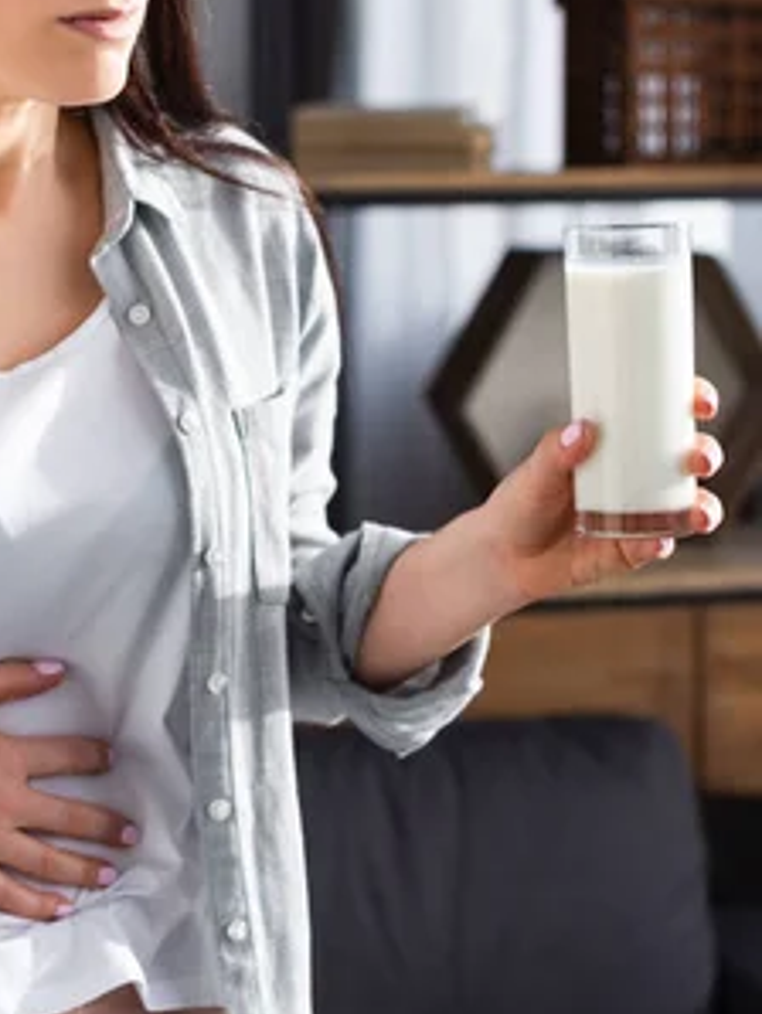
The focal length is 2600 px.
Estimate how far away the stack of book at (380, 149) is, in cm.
258.0
